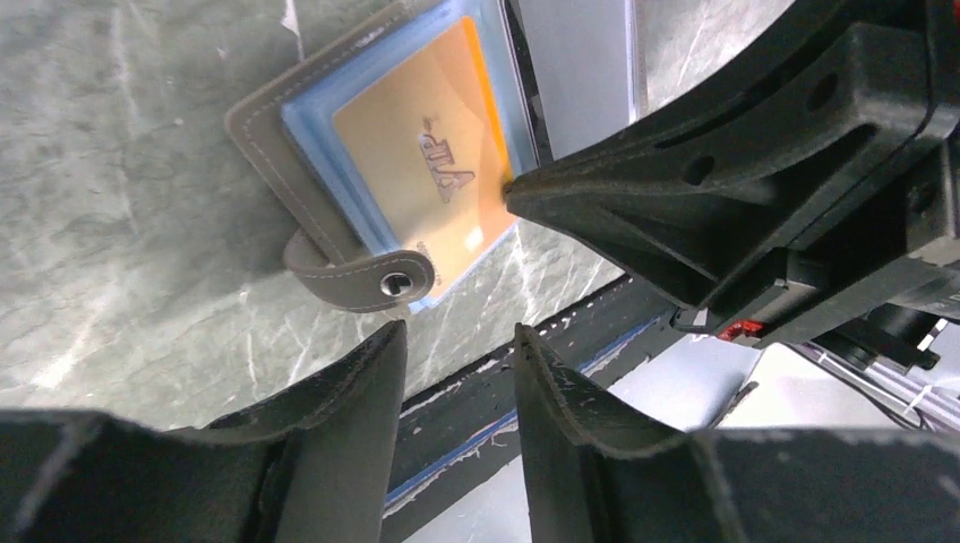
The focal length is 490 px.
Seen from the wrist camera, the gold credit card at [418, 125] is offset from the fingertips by 1.3 cm to the left.
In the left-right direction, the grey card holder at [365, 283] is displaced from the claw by 2.8 cm to the left.
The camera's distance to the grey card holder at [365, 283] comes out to 14.5 cm.
